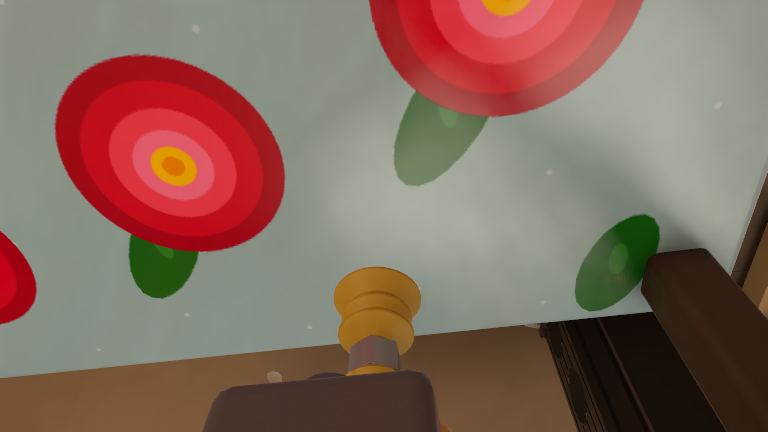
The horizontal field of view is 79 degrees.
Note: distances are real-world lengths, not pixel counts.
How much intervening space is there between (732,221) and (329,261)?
1.172 ft

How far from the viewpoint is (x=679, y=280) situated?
0.40 m

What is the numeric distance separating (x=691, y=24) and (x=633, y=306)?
27.2cm

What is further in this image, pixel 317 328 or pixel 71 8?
pixel 317 328

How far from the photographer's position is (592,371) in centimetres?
90.3

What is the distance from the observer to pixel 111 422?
4.807ft

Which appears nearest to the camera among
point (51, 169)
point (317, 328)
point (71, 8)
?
point (71, 8)

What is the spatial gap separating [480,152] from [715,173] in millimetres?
193

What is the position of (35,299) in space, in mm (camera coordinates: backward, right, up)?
(-469, -351, -84)

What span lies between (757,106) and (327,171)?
12.87 inches

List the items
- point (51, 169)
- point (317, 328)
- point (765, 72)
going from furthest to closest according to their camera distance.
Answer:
point (317, 328) → point (51, 169) → point (765, 72)

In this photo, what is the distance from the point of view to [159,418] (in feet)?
4.75

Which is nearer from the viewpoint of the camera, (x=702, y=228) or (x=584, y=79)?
(x=584, y=79)

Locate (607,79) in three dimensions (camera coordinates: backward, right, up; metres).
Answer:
(-0.334, 0.160, 0.098)

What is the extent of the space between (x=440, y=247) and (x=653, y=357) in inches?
28.19

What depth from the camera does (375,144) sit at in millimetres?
365

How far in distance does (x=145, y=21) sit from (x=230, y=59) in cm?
5.8

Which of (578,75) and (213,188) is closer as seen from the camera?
(578,75)

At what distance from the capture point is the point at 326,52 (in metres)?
0.32

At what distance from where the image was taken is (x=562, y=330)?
1.03 metres

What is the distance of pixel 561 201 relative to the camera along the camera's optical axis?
39.5 cm

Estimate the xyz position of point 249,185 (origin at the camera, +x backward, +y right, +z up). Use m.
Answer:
(-0.388, -0.112, 0.025)

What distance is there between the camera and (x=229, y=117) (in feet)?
1.16
